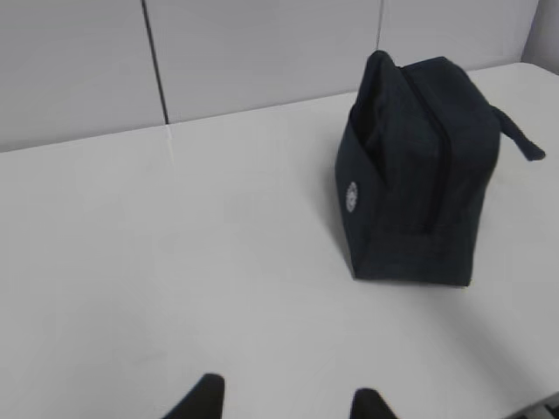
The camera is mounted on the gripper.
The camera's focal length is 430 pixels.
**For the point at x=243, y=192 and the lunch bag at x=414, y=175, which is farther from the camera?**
The point at x=243, y=192, it's more distant.

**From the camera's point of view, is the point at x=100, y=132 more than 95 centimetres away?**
No.

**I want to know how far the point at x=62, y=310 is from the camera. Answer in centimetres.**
It's roughly 38.7 centimetres from the lens.

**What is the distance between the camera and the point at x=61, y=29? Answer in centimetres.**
It's 50.9 centimetres away.

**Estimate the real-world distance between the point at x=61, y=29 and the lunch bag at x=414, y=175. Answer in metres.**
About 0.441 metres.

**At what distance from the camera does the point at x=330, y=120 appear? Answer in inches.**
Looks like 24.1 inches.

